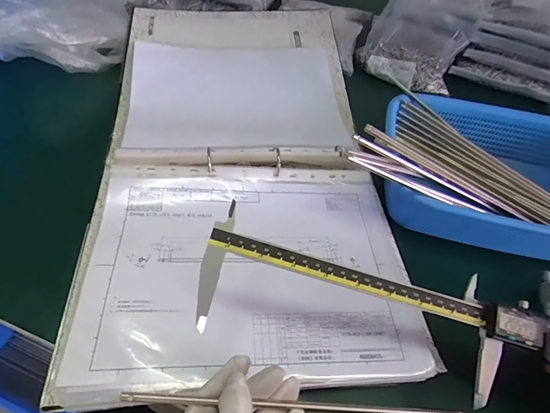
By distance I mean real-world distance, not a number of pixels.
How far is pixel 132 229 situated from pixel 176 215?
0.154ft

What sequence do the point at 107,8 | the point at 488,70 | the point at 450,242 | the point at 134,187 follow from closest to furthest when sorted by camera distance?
1. the point at 134,187
2. the point at 450,242
3. the point at 107,8
4. the point at 488,70

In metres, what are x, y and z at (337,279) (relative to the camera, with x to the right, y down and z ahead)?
(0.047, 0.056, 0.258)

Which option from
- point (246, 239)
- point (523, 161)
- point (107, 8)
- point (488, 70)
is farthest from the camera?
point (488, 70)

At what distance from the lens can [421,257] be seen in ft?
1.37

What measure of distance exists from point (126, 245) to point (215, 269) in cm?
13.6

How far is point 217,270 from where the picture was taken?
0.25 meters

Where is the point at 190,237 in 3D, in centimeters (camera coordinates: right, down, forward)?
(-8.8, 3.3, 35.0)

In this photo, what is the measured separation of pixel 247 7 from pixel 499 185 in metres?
0.51

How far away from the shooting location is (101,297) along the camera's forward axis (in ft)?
0.97

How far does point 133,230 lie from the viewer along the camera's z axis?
0.35 metres

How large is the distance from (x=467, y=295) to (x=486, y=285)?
0.16m

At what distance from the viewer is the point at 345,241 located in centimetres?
36.9

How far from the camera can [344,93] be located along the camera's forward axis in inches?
21.31

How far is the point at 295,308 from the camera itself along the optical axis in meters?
0.32

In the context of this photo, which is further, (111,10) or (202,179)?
(111,10)

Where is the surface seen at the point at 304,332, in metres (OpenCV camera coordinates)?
(0.026, 0.113, 0.302)

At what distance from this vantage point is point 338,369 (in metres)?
0.29

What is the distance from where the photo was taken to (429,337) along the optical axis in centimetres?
33.5

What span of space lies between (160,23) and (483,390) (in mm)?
641

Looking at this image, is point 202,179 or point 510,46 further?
point 510,46

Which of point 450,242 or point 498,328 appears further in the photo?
point 450,242

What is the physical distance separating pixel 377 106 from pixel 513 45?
0.22 metres
